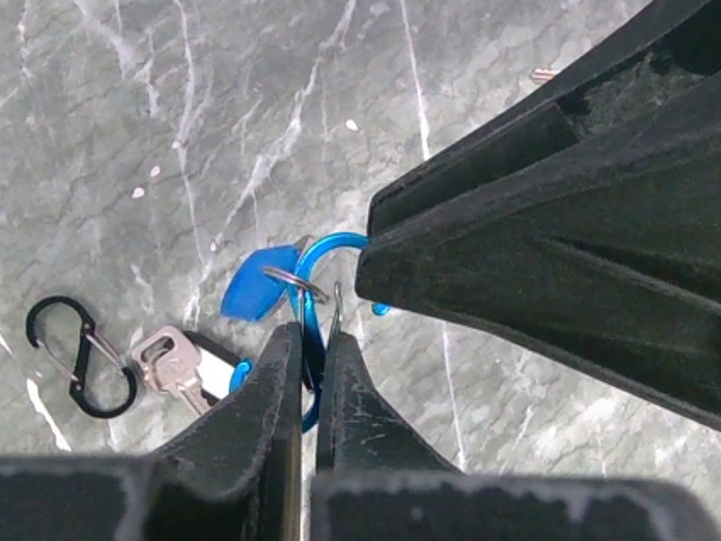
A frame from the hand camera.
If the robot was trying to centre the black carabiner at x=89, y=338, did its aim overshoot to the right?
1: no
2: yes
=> 2: yes
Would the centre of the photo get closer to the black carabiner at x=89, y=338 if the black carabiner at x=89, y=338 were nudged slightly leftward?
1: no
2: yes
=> 1: no
